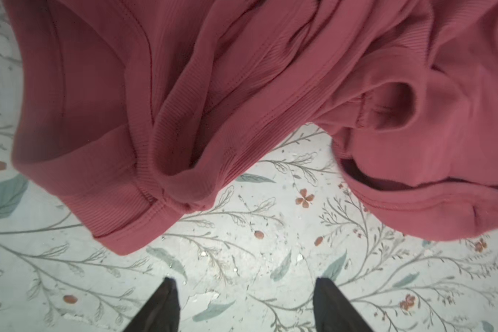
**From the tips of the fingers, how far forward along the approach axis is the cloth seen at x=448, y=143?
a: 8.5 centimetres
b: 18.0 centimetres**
a: 8.5 centimetres

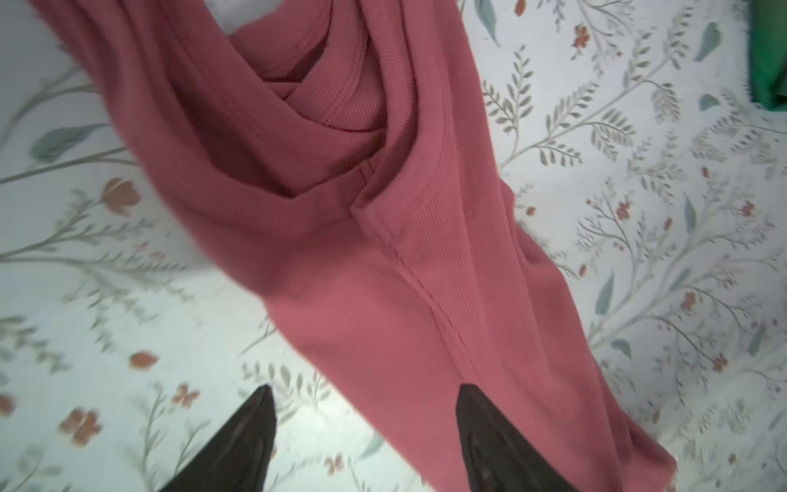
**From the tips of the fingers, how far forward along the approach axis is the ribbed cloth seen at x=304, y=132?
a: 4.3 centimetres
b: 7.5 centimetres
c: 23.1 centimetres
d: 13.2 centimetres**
b: 7.5 centimetres

